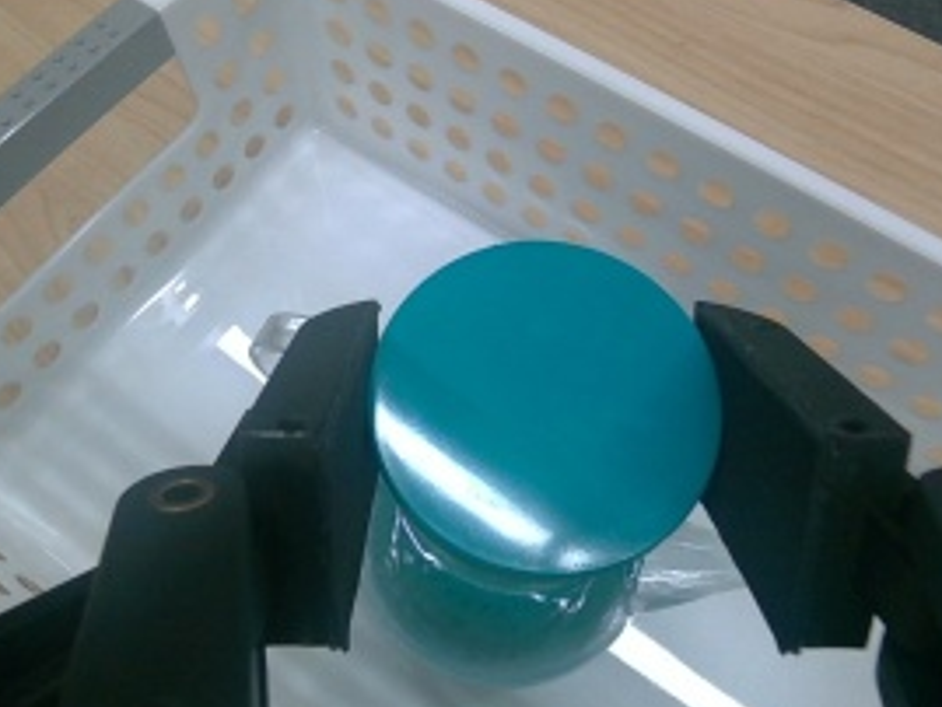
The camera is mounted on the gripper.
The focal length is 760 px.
Does the teal lid have a width larger than 8 cm? no
Determine the distance from the teal lid at 544,376 to the basket at 411,131. about 15.8 cm
